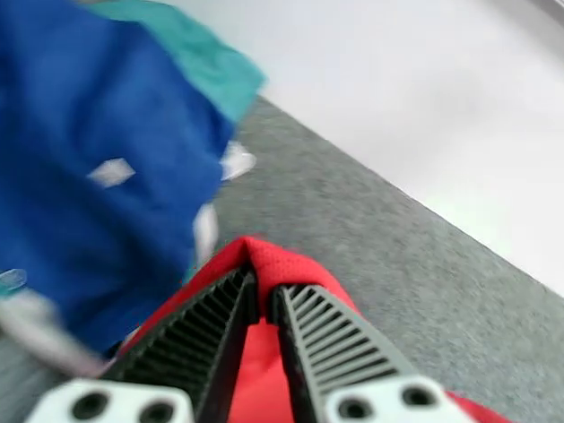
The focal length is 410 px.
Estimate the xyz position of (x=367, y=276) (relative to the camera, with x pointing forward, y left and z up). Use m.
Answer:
(0.413, -0.086, -0.066)

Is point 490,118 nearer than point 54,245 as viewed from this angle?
No

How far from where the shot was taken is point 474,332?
44.9 centimetres

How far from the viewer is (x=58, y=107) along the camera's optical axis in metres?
0.252

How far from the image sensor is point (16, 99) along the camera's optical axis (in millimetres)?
247

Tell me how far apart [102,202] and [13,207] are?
2.27 inches

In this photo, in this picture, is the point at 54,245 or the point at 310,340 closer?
the point at 310,340

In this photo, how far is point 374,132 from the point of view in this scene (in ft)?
1.717

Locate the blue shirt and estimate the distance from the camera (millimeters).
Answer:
(95, 176), 254 millimeters

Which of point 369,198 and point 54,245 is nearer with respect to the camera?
point 54,245

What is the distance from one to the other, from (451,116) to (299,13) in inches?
8.05

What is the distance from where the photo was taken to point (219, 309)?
0.106 m

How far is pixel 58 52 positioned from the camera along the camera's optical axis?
10.31 inches

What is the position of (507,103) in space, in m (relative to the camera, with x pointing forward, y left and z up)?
(0.429, -0.235, 0.112)

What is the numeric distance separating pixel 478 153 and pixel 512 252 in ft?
0.589

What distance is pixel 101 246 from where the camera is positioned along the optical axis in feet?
0.878

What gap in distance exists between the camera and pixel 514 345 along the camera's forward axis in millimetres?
469

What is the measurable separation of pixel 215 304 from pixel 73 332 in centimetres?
20.4
